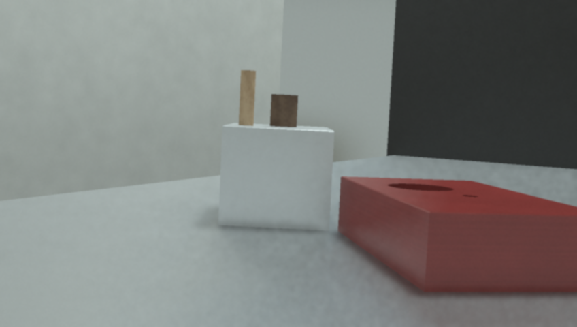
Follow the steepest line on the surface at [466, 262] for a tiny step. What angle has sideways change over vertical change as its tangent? 0 degrees
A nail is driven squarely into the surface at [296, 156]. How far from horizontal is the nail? 0 degrees
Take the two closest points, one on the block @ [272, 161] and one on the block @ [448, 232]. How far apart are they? 0.005 m
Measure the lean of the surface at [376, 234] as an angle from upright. 0 degrees
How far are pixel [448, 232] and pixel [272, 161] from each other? 0.147 m
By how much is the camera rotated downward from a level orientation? 4 degrees
